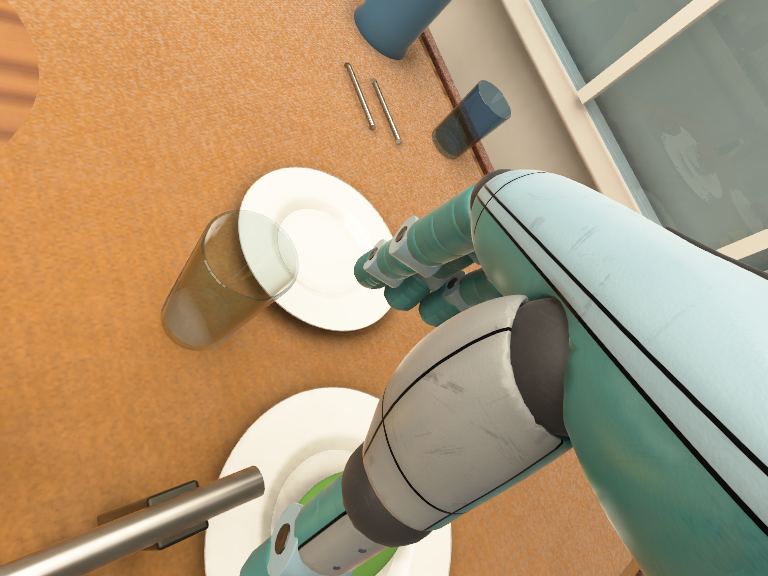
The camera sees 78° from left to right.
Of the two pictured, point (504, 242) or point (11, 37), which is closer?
point (504, 242)

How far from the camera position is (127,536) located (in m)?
0.20

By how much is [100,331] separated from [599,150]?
2.557ft

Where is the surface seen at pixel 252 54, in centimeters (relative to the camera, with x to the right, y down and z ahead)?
(-16.6, -29.4, 60.2)

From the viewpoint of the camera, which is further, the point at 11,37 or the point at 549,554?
the point at 549,554

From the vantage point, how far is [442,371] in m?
0.09

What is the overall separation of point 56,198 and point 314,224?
24.2cm

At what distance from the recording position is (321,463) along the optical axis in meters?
0.43

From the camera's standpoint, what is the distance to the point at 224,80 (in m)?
0.56

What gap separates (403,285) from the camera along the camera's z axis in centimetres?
23.8

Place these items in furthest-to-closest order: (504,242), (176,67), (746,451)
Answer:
(176,67)
(504,242)
(746,451)

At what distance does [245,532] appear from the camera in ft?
1.19

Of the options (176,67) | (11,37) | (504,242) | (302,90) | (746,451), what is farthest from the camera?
(302,90)

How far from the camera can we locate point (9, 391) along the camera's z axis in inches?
12.86

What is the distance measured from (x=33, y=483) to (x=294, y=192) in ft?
1.13

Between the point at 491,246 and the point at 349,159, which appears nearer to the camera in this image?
the point at 491,246

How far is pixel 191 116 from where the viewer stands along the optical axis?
0.51 m

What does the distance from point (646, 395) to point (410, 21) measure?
2.620 feet

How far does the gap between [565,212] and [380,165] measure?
23.09 inches

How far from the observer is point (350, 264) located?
21.71 inches

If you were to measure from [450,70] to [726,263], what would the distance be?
1.14 meters

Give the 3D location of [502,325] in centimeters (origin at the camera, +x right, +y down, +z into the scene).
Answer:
(2.2, 0.7, 8.9)

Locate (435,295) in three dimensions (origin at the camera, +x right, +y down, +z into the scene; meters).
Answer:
(0.026, 0.004, 0.242)
